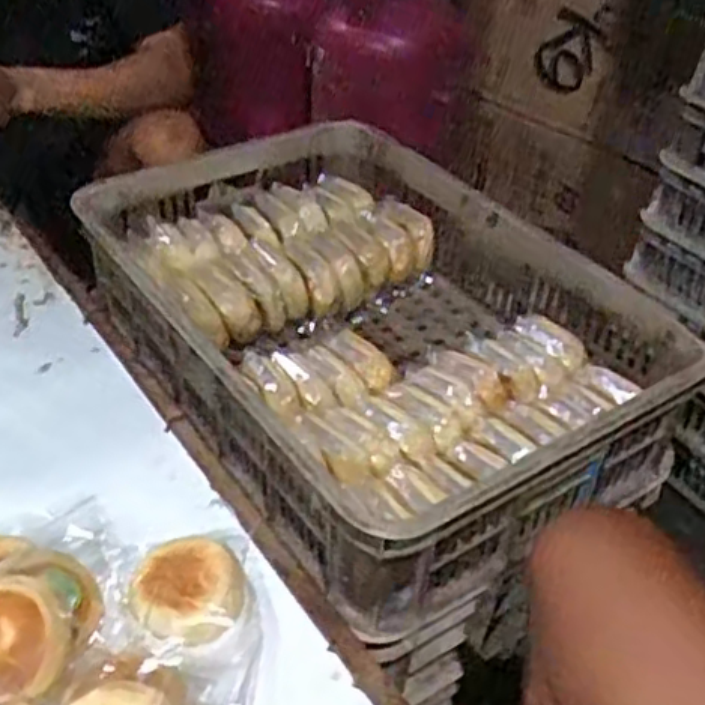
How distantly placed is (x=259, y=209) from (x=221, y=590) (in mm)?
540

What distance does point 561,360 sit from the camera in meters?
0.897

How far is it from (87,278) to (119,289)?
7.6 centimetres

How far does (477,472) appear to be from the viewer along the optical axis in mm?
764

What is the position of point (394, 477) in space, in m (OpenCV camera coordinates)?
(0.036, 0.108, 0.762)

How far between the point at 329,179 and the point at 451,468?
20.60 inches

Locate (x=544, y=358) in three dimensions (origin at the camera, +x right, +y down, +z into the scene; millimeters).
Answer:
(194, 6, 896)

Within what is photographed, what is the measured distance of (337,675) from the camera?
2.258 feet

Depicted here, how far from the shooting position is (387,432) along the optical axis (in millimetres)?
807

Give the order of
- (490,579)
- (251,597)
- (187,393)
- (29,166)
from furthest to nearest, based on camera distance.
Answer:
1. (29,166)
2. (187,393)
3. (490,579)
4. (251,597)

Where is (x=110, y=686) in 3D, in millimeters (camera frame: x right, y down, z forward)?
(-165, 228, 595)

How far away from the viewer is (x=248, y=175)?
112.1 centimetres

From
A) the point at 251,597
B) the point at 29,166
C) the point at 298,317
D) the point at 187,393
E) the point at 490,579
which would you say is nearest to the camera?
the point at 251,597

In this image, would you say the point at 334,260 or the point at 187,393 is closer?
the point at 187,393

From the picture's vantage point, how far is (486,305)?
109.8 centimetres

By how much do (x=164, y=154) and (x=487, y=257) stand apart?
1.452 ft

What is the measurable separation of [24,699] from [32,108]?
0.779 meters

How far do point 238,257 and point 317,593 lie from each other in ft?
1.406

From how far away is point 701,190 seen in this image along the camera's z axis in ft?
3.635

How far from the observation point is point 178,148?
1.117 m

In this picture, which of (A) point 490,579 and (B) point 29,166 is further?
(B) point 29,166

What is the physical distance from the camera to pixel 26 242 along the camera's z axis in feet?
3.818

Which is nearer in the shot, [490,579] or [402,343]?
[490,579]
